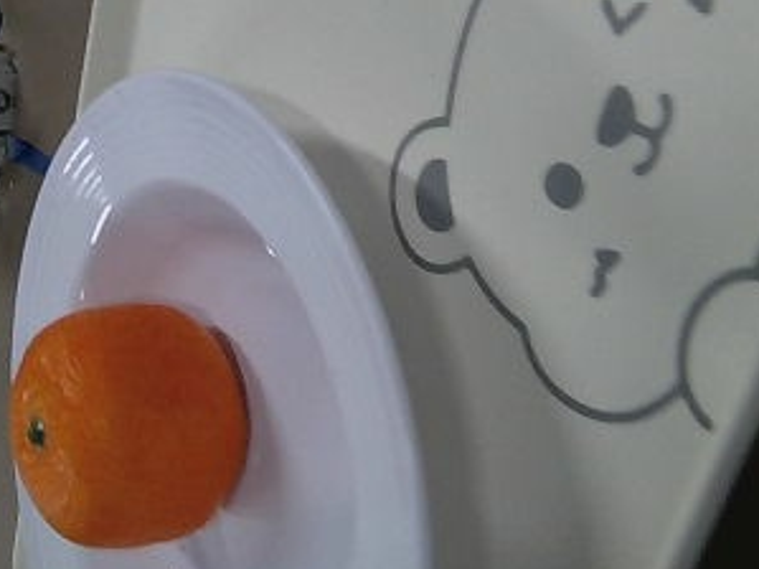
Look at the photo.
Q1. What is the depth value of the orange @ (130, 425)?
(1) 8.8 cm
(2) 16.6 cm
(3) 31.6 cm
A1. (3)

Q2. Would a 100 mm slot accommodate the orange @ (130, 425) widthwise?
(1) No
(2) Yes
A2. (2)

